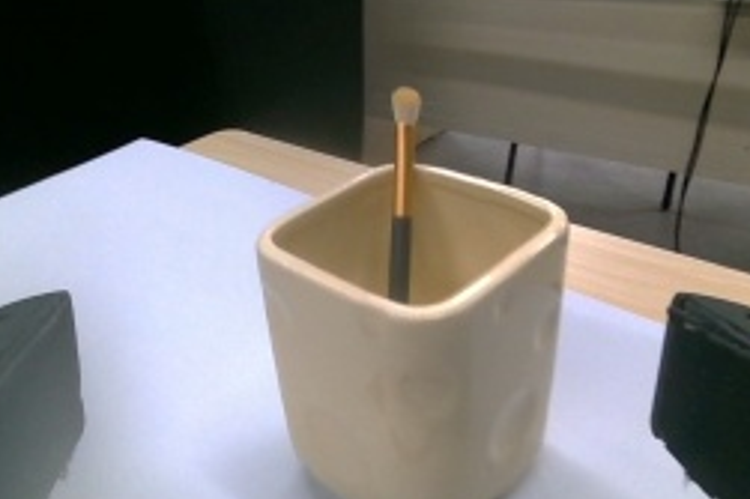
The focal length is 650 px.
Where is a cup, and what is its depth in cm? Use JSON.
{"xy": [401, 369], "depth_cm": 18.3}
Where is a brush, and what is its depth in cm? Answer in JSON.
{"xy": [401, 189], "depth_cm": 23.9}
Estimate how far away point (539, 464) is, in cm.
26.1
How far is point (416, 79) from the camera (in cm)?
163.9
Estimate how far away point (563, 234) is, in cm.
20.0
